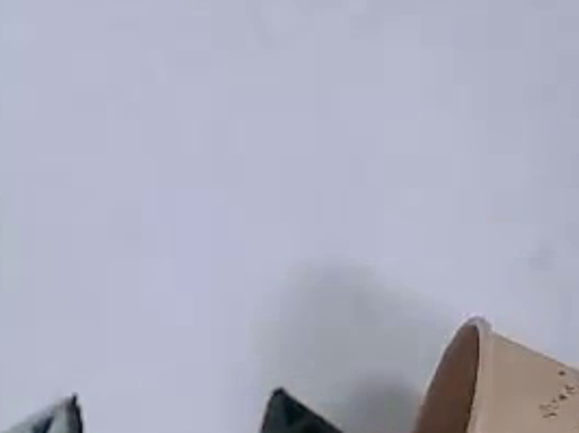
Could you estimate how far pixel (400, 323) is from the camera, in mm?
289 mm.
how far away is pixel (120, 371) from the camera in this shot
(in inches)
11.4 in.
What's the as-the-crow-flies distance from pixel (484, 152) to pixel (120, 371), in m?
0.126 m.
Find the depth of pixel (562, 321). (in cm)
28.6 cm.
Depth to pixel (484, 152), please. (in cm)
30.2 cm.
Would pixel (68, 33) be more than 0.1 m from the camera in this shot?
Yes.
